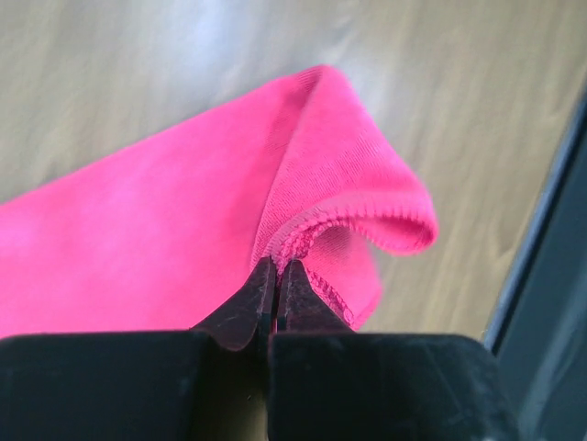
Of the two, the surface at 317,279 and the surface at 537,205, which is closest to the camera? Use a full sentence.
Comparing the surface at 317,279 with the surface at 537,205, the nearer to the camera is the surface at 317,279.

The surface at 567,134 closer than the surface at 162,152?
No

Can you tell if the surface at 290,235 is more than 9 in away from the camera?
No

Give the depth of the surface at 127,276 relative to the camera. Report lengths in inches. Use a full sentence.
The depth of the surface at 127,276 is 8.2 in.

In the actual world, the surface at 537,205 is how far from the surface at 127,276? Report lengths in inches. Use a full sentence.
The straight-line distance between the surface at 537,205 and the surface at 127,276 is 11.4 in.

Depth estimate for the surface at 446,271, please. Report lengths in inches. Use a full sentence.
The camera sees the surface at 446,271 at a depth of 10.3 in.

